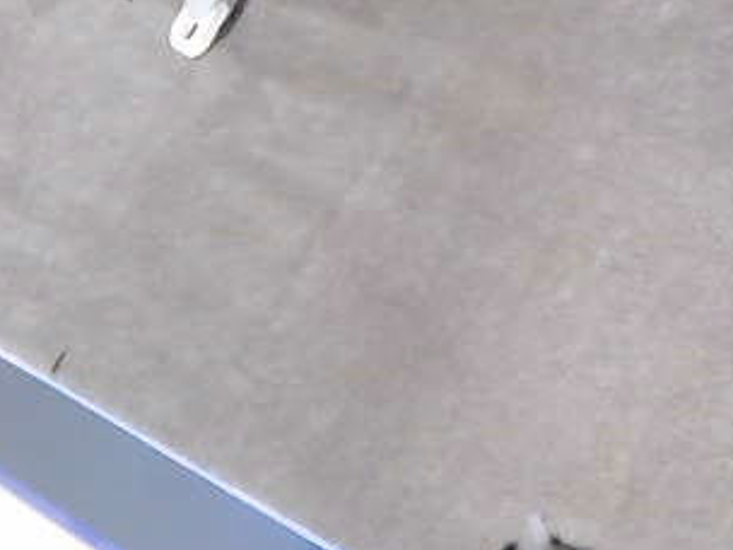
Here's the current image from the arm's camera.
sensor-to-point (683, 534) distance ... 0.32 meters
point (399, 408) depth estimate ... 0.38 meters
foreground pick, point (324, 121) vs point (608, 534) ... Point (608, 534)
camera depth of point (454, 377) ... 0.37 meters
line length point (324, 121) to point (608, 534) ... 0.20 meters
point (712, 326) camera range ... 0.34 meters
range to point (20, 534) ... 0.43 meters
